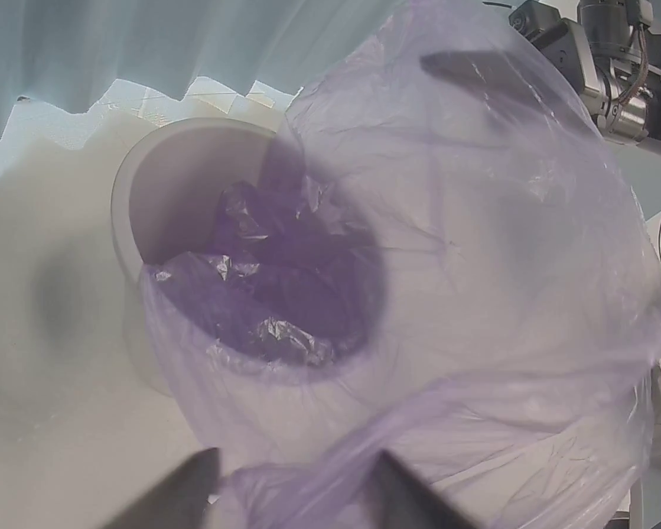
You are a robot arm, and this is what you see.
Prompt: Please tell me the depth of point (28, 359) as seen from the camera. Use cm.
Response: roughly 22.1 centimeters

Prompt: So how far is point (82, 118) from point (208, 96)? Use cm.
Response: roughly 32.0 centimeters

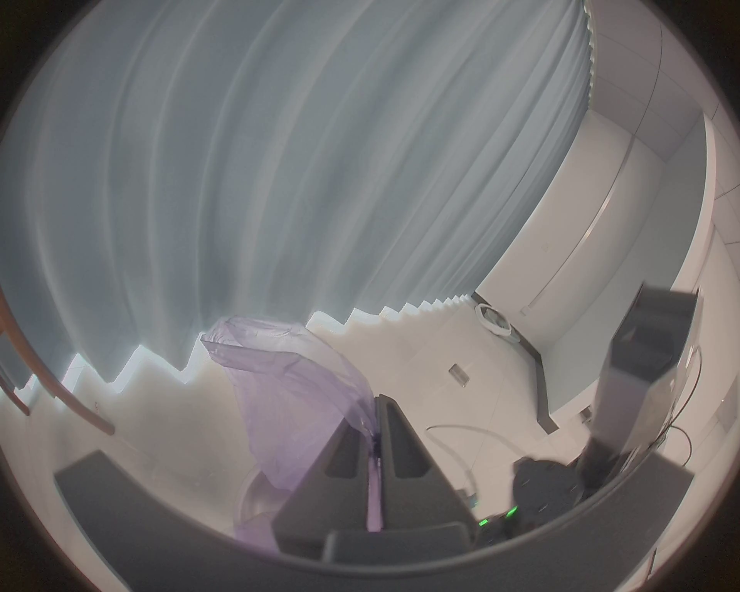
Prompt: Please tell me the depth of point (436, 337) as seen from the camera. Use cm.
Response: roughly 110.3 centimeters

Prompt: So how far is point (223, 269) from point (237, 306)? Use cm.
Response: roughly 9.9 centimeters

